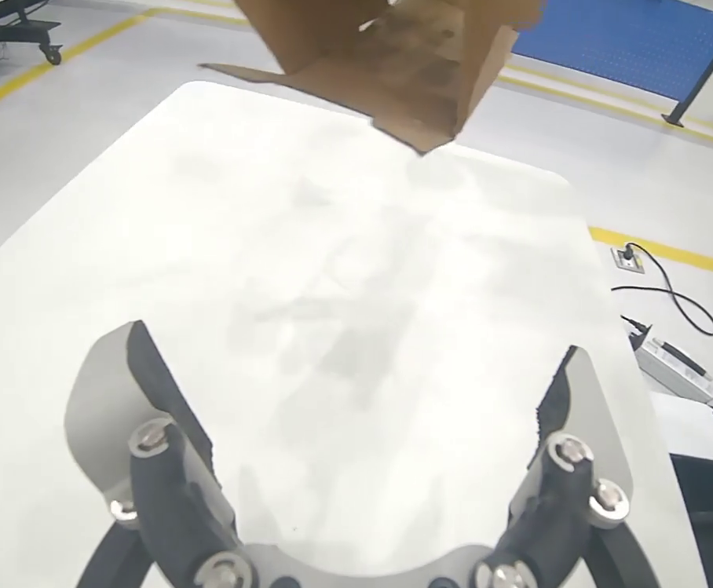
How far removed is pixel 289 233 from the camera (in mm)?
392

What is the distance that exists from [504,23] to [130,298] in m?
0.31

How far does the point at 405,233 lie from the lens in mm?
424

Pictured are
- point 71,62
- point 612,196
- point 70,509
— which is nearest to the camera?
point 70,509

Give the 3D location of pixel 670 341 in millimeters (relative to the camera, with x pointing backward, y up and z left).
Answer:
(-1218, -160, -1092)

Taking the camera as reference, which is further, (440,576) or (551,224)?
(551,224)

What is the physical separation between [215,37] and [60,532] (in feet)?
9.69

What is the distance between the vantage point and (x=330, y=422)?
26.3cm

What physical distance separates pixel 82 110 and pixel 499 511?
7.093 ft

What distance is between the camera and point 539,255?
0.44m

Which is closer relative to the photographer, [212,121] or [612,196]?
[212,121]

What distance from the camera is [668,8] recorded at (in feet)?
7.56

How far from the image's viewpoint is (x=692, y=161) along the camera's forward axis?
7.517ft

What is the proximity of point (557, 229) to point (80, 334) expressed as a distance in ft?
1.72

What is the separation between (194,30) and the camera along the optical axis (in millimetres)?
2510

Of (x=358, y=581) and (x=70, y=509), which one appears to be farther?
(x=70, y=509)

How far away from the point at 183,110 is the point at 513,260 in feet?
1.53

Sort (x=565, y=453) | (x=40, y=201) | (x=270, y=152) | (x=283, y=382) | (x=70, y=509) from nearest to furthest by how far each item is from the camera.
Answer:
(x=565, y=453) < (x=70, y=509) < (x=283, y=382) < (x=270, y=152) < (x=40, y=201)

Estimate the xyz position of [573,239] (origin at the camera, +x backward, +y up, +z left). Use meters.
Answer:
(-0.477, 0.071, -0.280)

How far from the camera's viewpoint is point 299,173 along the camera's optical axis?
46.6 cm

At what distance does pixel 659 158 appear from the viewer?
2.23m

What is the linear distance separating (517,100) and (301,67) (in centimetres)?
280.6

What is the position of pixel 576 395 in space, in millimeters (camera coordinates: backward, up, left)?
(-93, -26, -58)
